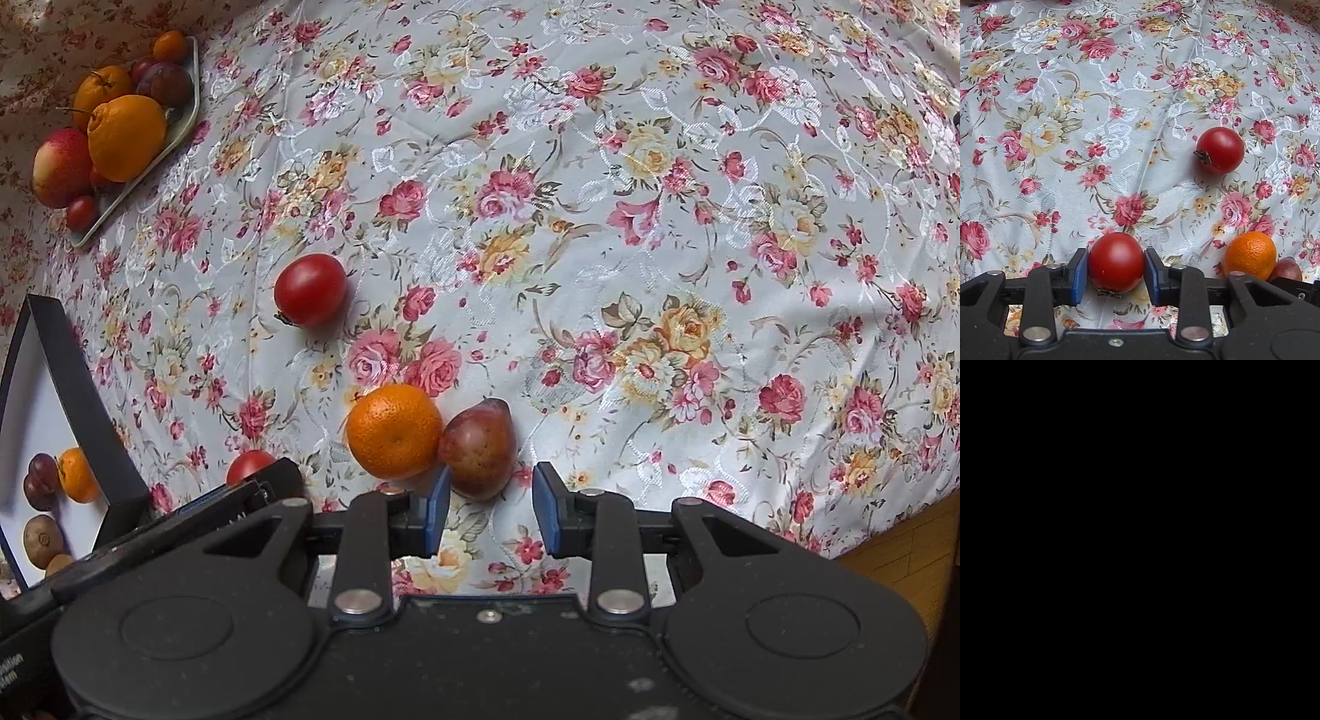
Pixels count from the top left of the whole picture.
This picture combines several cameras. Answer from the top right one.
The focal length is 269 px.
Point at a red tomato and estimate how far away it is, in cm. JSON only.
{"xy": [1116, 261], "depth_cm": 13.5}
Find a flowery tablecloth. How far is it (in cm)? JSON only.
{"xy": [1114, 83], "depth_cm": 19.3}
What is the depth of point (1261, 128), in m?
0.203
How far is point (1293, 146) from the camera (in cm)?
20.4
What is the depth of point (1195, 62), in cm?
20.7
